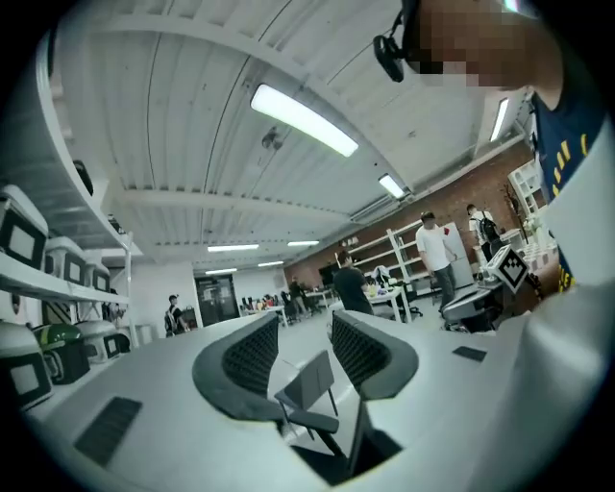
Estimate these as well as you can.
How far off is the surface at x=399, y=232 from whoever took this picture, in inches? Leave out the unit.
145.3
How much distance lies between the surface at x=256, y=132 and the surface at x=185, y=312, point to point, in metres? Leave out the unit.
4.793
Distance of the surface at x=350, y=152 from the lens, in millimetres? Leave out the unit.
1488
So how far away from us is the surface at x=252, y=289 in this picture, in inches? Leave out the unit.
192.9
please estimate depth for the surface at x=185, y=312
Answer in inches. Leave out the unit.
128.3
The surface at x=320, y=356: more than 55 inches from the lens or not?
No
